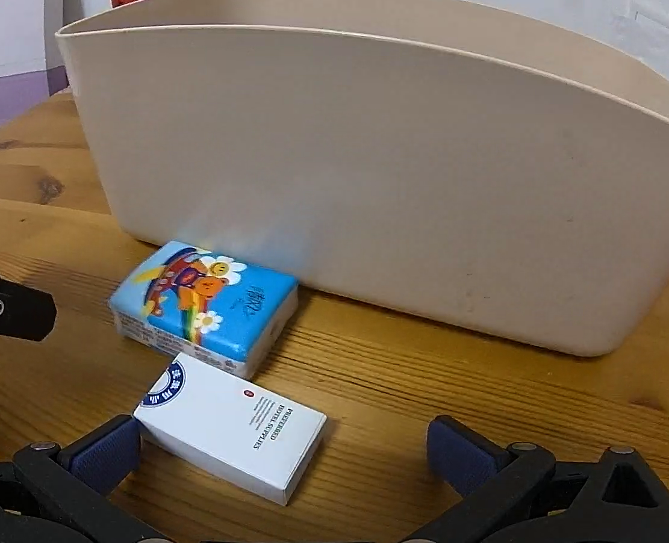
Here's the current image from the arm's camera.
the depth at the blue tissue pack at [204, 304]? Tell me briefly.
Roughly 16.3 cm from the viewpoint.
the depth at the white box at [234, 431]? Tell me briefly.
Roughly 13.2 cm from the viewpoint.
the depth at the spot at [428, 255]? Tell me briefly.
Roughly 15.7 cm from the viewpoint.
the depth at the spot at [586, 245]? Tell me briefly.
Roughly 13.5 cm from the viewpoint.
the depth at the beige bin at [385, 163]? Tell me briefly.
Roughly 13.6 cm from the viewpoint.
